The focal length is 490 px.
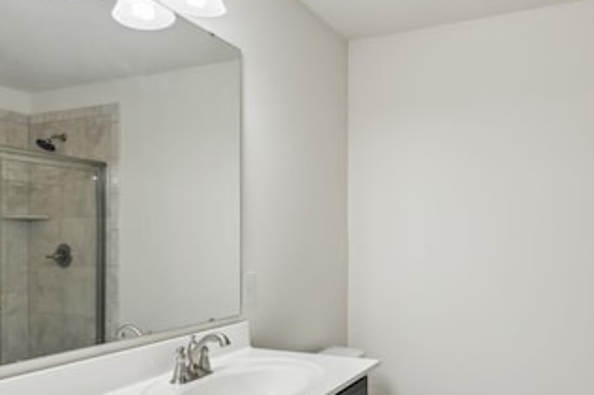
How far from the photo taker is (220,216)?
6.03ft

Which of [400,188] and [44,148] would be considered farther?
[400,188]

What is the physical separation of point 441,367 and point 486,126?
1.20 metres

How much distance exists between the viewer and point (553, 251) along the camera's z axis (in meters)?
2.07

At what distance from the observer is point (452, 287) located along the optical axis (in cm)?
230

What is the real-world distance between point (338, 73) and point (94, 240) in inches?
62.6

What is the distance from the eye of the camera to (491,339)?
218 centimetres

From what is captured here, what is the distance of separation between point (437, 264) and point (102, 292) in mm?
1520

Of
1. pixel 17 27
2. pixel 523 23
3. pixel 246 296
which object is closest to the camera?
pixel 17 27

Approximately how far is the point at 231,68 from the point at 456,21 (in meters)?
1.20

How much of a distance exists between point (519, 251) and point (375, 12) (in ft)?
4.32

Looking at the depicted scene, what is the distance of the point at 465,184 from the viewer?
231cm

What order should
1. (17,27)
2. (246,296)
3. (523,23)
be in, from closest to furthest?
(17,27) < (246,296) < (523,23)

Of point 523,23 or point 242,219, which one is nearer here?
point 242,219

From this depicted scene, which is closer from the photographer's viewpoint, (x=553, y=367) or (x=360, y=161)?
(x=553, y=367)

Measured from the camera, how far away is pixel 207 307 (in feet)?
5.74

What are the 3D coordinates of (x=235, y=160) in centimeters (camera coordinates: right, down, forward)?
(-21, -13, 191)

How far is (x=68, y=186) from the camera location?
4.68 feet

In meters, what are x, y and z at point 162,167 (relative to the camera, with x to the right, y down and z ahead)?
(-0.41, -0.08, 1.67)

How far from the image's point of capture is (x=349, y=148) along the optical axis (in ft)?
8.78

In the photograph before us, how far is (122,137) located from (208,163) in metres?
0.33

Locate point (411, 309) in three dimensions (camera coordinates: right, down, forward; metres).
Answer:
(0.59, 0.57, 2.40)

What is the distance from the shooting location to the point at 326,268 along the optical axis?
242 cm
